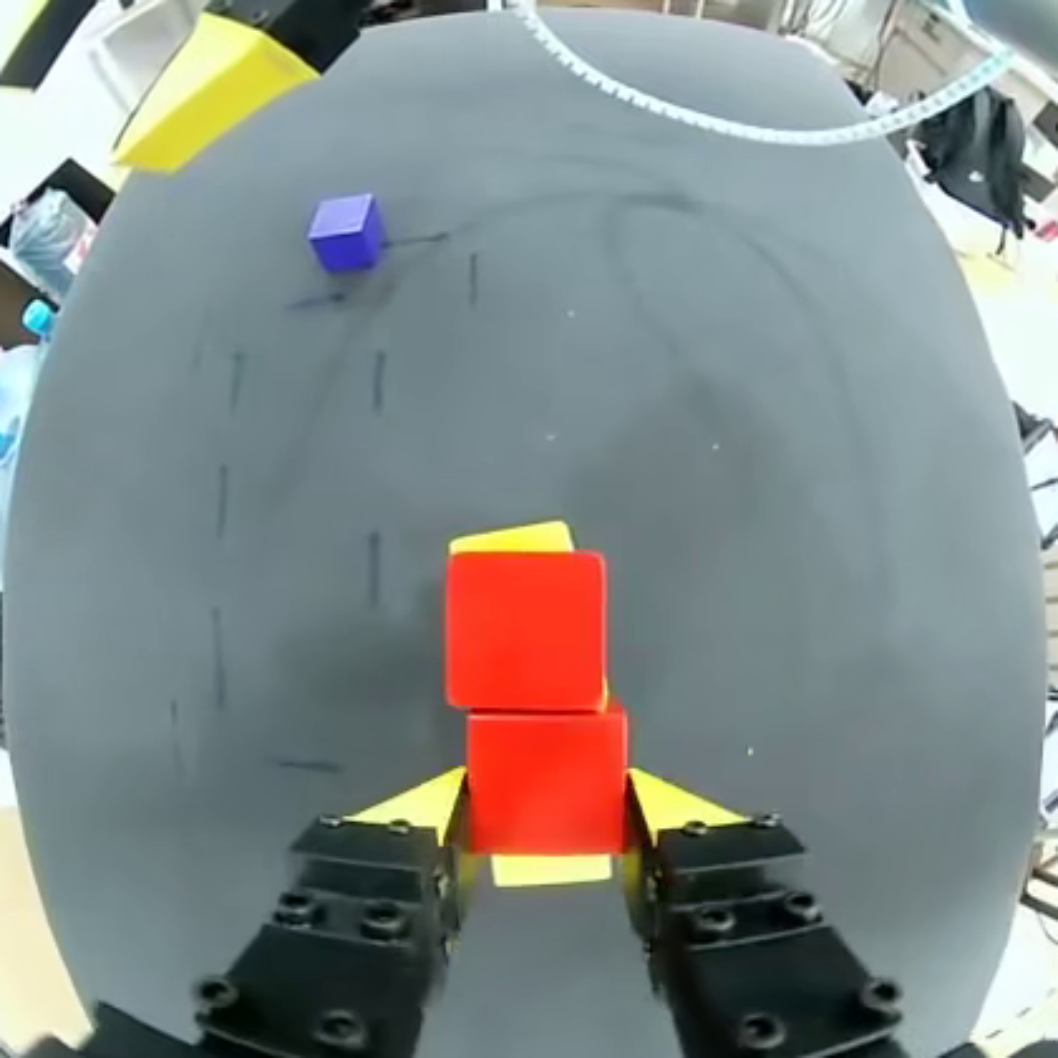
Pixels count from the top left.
If the gripper picked up the purple cube at 346,235, would it bring it closer to the camera or farther from the camera to place it at the red cube at 525,613? -> closer
In this gripper camera view, is the red cube at 525,613 too wide to fit between fingers that open to 0.5 inches? Return a boolean. -> true
To reach the red cube at 525,613, which way would the purple cube at 346,235 need to slide across the image, right or left? -> right
